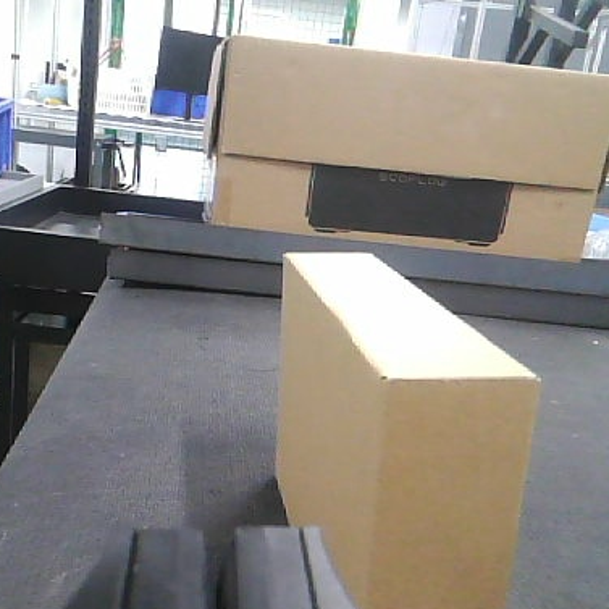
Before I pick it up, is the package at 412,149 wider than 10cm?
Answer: Yes
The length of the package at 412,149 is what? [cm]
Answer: 47.9cm
